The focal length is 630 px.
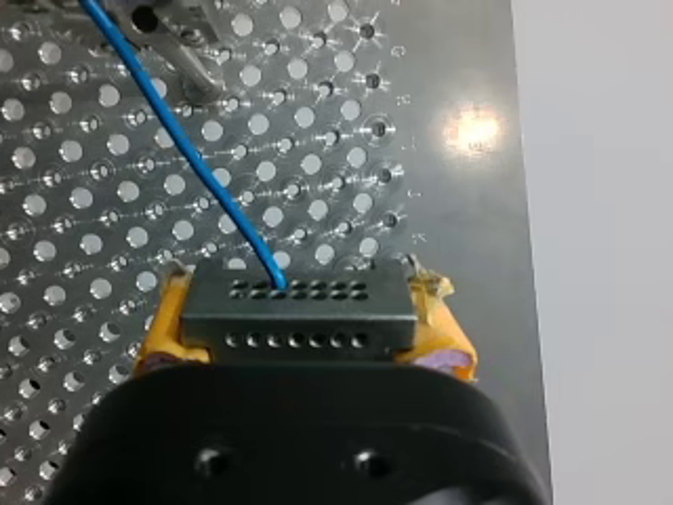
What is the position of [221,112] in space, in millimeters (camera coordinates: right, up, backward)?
(-53, 65, -295)

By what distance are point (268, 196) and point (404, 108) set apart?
76 millimetres

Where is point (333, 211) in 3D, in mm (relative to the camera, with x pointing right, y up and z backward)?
(-2, 20, -306)

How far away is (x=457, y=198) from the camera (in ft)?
1.02

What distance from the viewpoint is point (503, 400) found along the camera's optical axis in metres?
0.33

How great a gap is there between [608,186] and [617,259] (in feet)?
0.13

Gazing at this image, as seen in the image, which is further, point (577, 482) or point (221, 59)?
point (577, 482)

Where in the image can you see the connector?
(295, 301)

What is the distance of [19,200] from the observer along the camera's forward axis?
0.958 ft

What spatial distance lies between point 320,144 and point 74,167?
11.6cm

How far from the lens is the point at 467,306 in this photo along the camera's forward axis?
318 mm

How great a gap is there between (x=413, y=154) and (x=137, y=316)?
0.508 feet

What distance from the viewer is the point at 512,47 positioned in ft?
0.99

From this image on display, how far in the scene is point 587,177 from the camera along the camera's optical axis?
0.33 meters

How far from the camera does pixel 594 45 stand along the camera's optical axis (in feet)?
1.06

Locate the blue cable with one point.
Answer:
(177, 135)

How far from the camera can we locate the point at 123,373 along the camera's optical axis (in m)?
0.31
